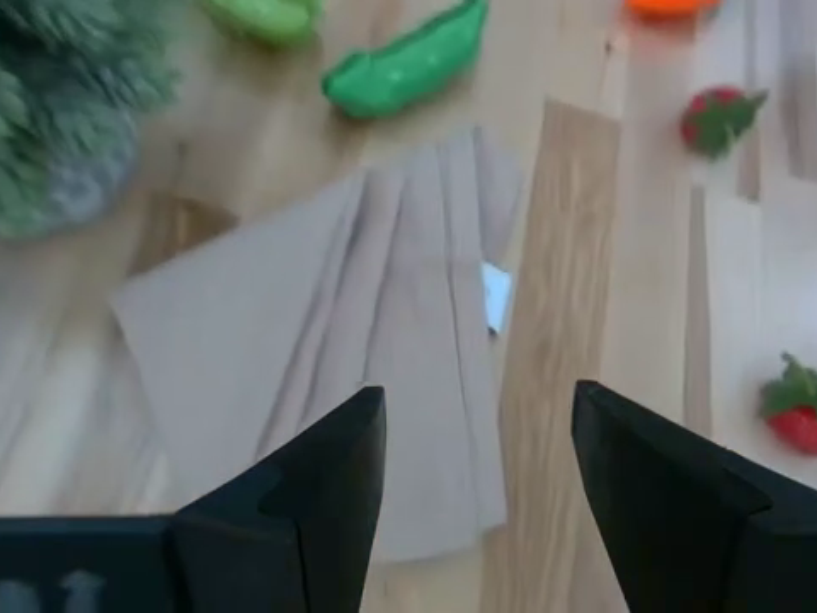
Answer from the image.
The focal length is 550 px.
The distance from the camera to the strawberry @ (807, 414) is 24.6 centimetres.
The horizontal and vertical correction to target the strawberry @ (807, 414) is 16.1 centimetres right and 7.2 centimetres down.
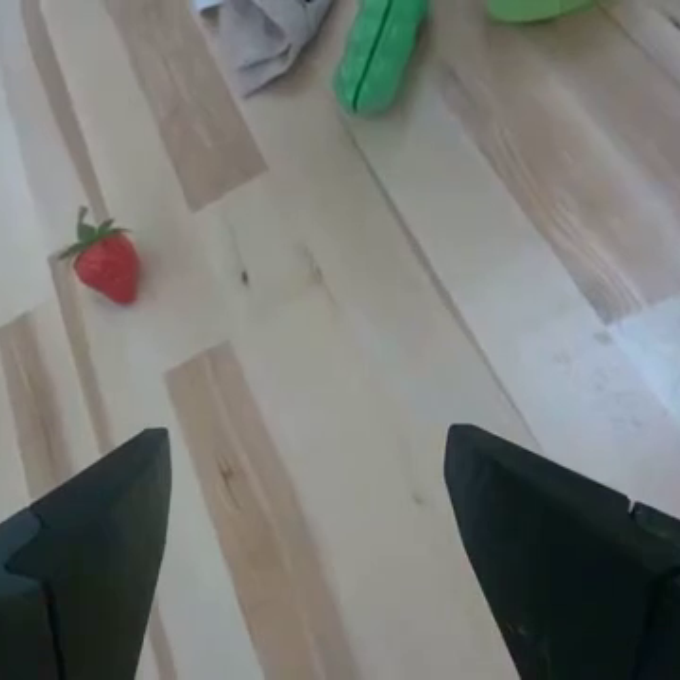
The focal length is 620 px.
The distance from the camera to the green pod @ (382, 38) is 27.7 centimetres.
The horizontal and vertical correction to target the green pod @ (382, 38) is 4.8 centimetres right and 8.8 centimetres up.
